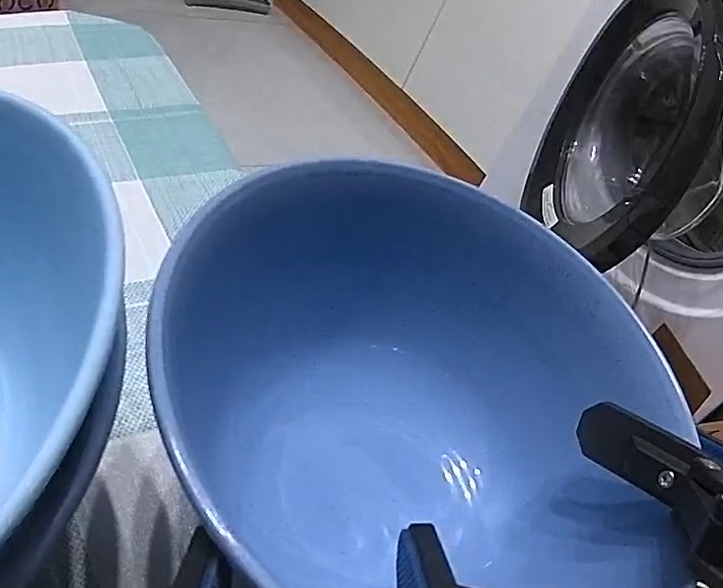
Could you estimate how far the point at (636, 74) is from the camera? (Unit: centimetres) 82.1 centimetres
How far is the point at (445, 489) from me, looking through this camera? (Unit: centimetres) 20.4 centimetres
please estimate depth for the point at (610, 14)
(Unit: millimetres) 865 millimetres
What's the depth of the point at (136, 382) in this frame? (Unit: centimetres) 21.3 centimetres
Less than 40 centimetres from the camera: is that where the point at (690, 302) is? no
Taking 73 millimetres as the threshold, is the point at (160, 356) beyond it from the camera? yes
